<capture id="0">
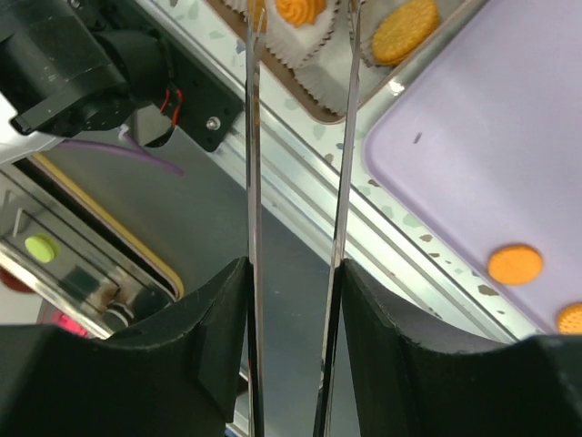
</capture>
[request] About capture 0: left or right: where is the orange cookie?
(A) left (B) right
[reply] (B)
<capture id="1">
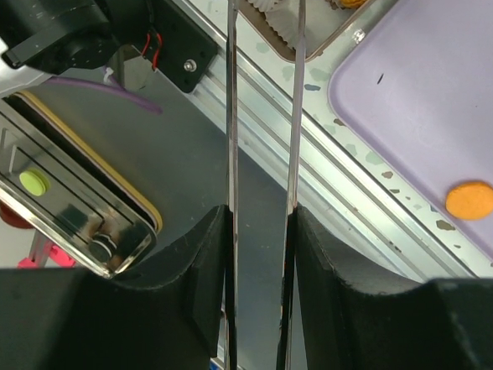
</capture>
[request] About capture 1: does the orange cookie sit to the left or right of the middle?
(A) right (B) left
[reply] (A)
